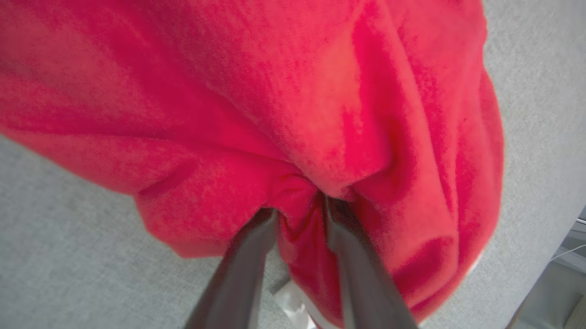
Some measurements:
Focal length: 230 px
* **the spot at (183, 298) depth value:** 4.0 in
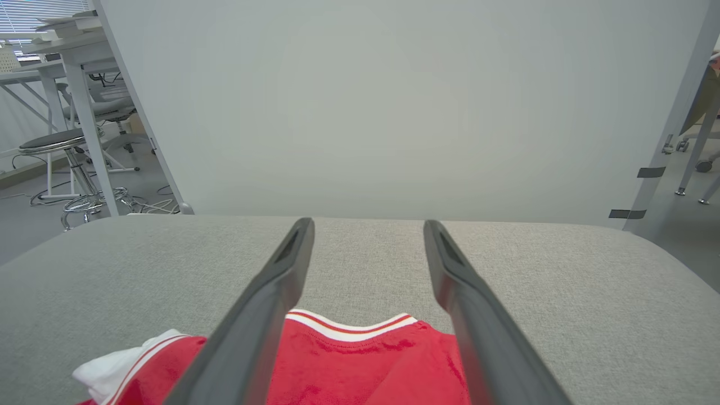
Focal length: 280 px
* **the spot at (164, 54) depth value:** 25.5 in
